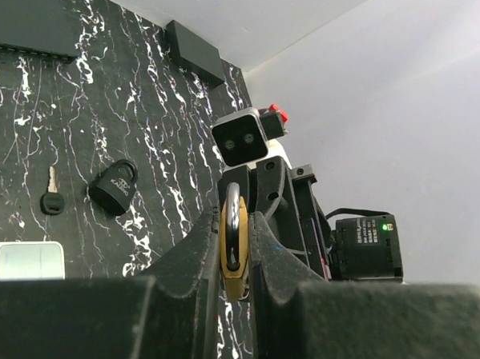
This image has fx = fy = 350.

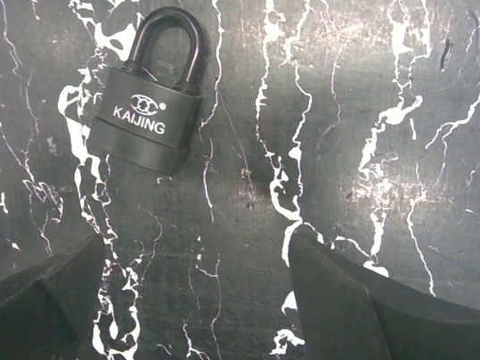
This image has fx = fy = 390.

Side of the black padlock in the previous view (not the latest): left.
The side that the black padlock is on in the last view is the left.
